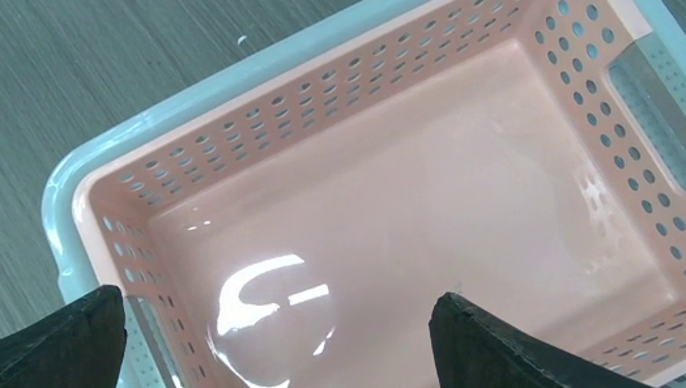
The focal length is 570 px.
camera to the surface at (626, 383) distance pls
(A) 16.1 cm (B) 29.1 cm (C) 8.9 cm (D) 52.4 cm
(C) 8.9 cm

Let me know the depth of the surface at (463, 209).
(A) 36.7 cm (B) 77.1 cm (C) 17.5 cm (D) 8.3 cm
(A) 36.7 cm

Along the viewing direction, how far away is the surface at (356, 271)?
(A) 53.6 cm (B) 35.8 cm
(B) 35.8 cm

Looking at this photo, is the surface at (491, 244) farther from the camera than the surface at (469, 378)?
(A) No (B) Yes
(B) Yes

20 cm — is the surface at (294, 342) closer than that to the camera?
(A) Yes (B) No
(B) No

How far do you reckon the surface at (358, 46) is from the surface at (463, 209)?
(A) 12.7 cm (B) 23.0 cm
(A) 12.7 cm

